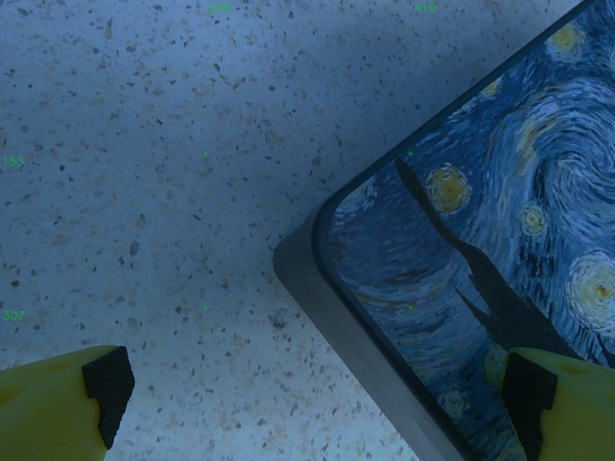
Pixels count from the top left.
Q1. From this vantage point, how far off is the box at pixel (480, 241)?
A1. Around 9.8 cm

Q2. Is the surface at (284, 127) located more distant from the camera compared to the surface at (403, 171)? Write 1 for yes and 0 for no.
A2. 1

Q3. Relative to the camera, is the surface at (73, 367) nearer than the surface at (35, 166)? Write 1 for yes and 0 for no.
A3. 1

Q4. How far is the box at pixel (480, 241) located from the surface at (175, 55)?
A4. Around 14.5 cm

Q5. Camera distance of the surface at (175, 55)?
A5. Around 16.2 cm

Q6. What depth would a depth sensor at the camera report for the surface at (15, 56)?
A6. Around 14.6 cm

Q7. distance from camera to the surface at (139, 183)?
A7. Around 15.0 cm

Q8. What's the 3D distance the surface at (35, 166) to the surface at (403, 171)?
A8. Around 13.6 cm

